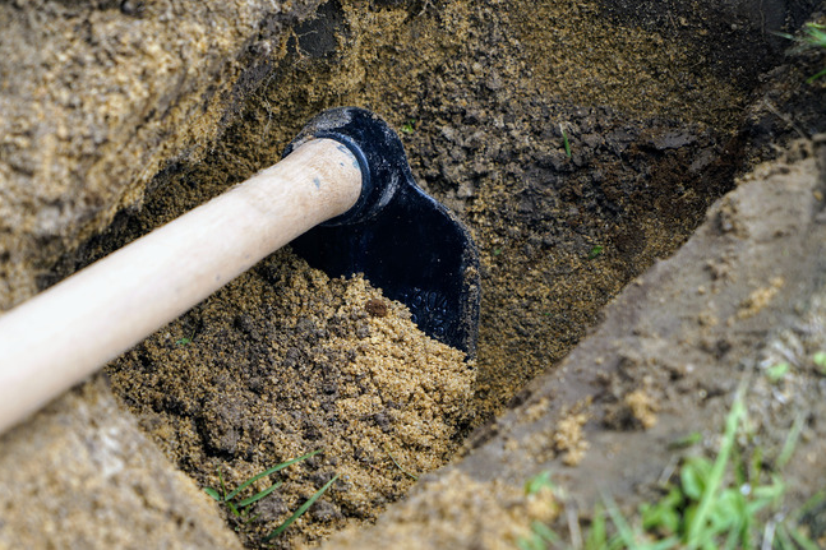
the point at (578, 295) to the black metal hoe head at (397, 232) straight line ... 13 cm.
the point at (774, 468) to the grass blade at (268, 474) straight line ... 25 cm.
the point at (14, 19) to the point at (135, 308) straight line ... 14 cm.
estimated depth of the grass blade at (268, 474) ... 48 cm.
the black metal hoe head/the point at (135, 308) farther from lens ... The black metal hoe head.
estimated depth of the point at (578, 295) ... 57 cm.
